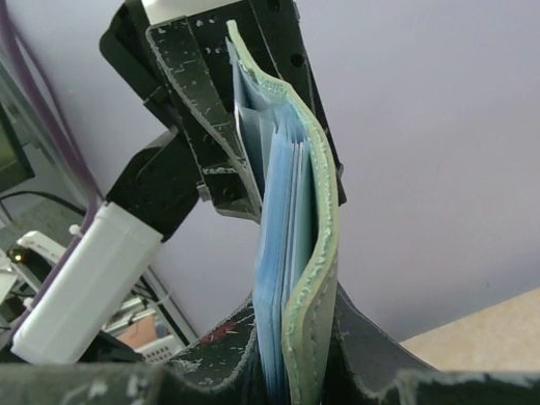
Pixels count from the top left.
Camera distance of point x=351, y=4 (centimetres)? 60.1 cm
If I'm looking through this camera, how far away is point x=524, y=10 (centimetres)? 58.0 cm
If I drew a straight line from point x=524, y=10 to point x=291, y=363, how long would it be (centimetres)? 66.9 cm
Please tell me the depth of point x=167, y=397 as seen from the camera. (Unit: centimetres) 3.7 cm
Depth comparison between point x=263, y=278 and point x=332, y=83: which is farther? point x=332, y=83
